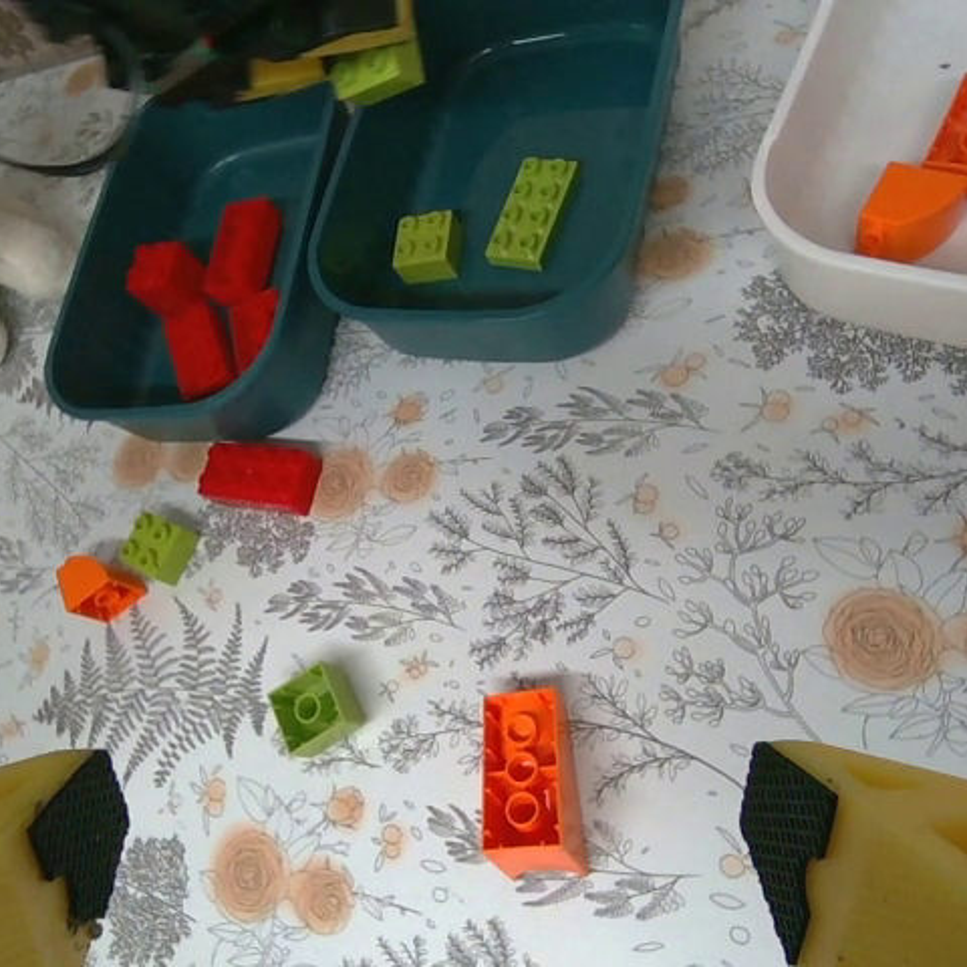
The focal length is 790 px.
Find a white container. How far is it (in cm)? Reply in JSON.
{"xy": [822, 224], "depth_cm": 36.1}
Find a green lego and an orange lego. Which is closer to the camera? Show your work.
Green lego: at (315, 710), depth ~ 36.9 cm
Orange lego: at (534, 778), depth ~ 30.4 cm
Compare the depths: 30.4 < 36.9
Closer to the camera: orange lego
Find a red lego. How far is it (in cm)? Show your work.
Pixel: (260, 478)
Opposite edges: (255, 509), (265, 443)
Size in pixels = sqrt((265 - 255)**2 + (509 - 443)**2) = 67 px
True size ~ 3.6 cm
Distance = focal length * true size / size in pixels = 790 * 3.6 / 67 = 42.4 cm
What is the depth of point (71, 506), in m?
0.498
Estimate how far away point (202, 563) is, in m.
0.439
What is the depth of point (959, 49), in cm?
36.6
